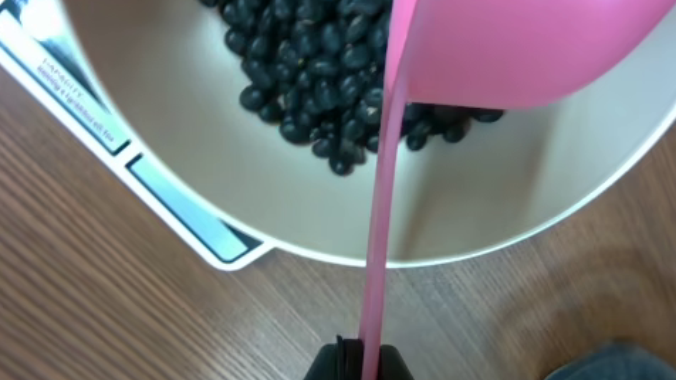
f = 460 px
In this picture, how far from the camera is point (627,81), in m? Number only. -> 0.135
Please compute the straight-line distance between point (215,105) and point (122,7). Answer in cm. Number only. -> 3.9
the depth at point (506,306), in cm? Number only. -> 27.2
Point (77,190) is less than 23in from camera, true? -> Yep
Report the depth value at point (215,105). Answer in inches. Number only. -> 6.1
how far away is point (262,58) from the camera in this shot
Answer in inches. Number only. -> 6.3
